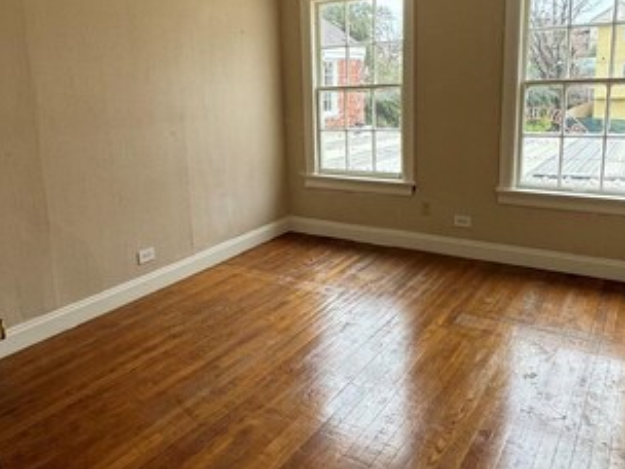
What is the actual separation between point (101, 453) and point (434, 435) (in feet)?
4.35

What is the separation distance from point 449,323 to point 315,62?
8.67 feet

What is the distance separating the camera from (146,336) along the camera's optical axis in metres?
3.22

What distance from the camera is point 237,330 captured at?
327cm

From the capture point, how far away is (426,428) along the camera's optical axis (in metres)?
2.34

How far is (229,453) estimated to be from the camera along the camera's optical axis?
2.22 m

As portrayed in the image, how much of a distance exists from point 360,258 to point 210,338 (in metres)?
1.68

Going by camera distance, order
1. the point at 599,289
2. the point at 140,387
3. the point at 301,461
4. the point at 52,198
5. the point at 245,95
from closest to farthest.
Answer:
the point at 301,461 < the point at 140,387 < the point at 52,198 < the point at 599,289 < the point at 245,95

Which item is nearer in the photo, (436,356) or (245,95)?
(436,356)

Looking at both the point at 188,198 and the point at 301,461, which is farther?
the point at 188,198

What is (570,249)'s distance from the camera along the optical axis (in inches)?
157

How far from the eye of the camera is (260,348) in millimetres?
3043

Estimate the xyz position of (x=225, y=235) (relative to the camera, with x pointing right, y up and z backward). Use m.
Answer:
(-0.73, 0.01, -4.55)

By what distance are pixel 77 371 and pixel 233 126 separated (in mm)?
2343

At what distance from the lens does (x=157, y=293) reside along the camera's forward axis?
3872 millimetres

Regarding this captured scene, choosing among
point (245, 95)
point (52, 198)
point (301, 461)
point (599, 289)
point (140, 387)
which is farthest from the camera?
point (245, 95)

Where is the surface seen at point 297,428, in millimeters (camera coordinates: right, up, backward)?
(-71, -795, -2359)

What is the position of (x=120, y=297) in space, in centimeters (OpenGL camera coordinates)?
(-128, -40, -364)

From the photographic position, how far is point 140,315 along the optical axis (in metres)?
3.50

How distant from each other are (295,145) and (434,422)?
3250mm

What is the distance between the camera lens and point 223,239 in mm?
4529

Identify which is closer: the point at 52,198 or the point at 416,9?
the point at 52,198

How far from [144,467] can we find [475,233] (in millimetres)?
3044
